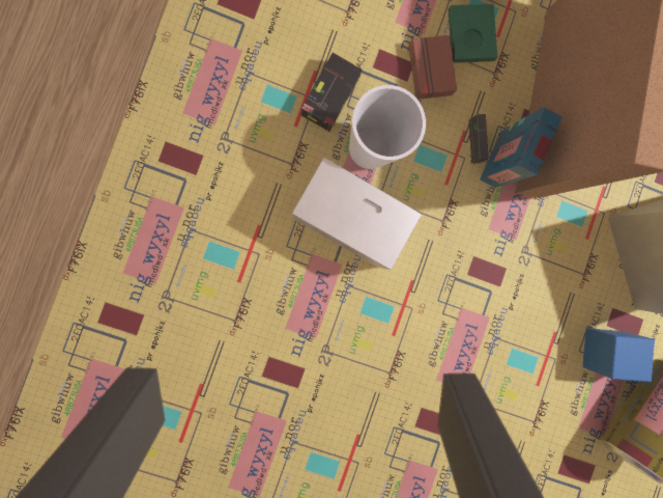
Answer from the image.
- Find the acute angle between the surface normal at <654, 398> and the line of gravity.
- Around 69 degrees.
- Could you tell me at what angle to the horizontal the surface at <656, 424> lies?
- Around 45 degrees.
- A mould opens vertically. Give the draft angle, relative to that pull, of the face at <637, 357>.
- Around 90 degrees.
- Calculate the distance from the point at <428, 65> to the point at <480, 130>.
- Around 9 cm.
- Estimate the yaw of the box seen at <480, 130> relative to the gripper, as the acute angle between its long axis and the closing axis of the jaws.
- Around 86 degrees.
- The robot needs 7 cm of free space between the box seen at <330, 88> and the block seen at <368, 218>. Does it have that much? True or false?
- False.
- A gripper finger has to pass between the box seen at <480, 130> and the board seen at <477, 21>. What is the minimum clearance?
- Around 7 cm.
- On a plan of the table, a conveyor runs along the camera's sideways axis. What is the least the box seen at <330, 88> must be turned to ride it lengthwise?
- Around 62 degrees.
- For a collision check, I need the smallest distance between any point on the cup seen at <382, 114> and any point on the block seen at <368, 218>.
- Around 2 cm.
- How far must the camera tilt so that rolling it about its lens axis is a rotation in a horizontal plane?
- Around 5 degrees.
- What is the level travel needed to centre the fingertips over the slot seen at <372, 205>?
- Around 11 cm.
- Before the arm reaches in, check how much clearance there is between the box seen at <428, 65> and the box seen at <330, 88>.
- Around 6 cm.
